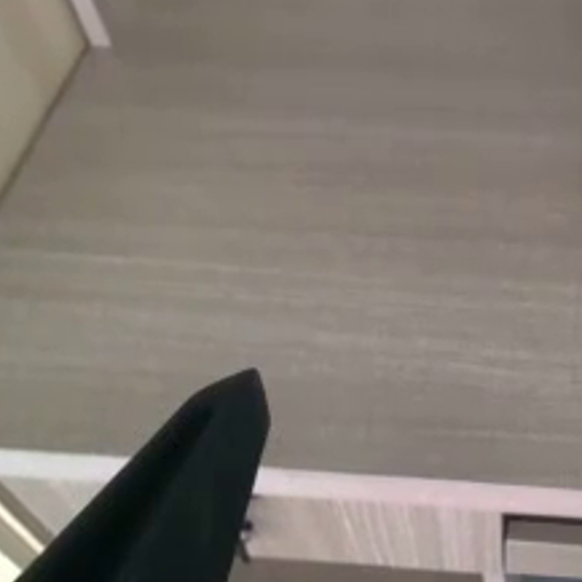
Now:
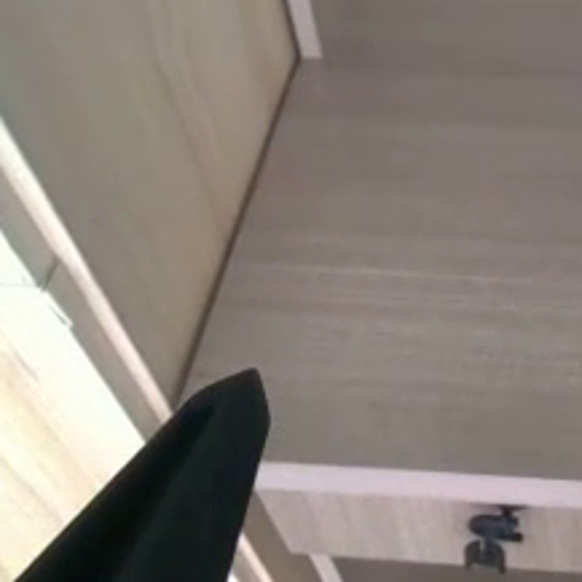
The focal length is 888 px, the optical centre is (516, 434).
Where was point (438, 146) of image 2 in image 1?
[209, 136]
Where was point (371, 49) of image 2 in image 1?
[163, 40]
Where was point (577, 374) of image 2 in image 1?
[300, 362]
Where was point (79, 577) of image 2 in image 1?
on the gripper
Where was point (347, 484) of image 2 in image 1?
[56, 469]
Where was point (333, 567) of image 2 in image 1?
hidden
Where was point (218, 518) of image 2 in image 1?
on the gripper
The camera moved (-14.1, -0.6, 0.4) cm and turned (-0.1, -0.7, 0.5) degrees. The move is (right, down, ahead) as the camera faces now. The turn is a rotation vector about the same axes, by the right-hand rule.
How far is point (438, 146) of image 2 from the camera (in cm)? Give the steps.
Same point in image 1: (209, 136)
Lens distortion: small
Without the rotation = (209, 136) rotated by (0.1, 0.7, -0.5) degrees = (218, 138)
Shift in x = 218 - 438 = -220 px
Pixels from centre = 218 - 516 = -298 px
Depth = (focal length * move right - pixels from centre * move ahead) / shift = (888 * (-14.1) - (-298) * 0.4) / (-220) = (-12520.8 - (-119.2)) / (-220) = -12401.6 / (-220) = 56.4 cm
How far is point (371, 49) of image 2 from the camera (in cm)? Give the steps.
Same point in image 1: (163, 40)
Lens distortion: small
Without the rotation = (163, 40) rotated by (0.1, 0.7, -0.5) degrees = (172, 43)
Shift in x = 172 - 371 = -199 px
Pixels from centre = 172 - 516 = -344 px
Depth = (focal length * move right - pixels from centre * move ahead) / shift = (888 * (-14.1) - (-344) * 0.4) / (-199) = (-12520.8 - (-137.6)) / (-199) = -12383.2 / (-199) = 62.2 cm
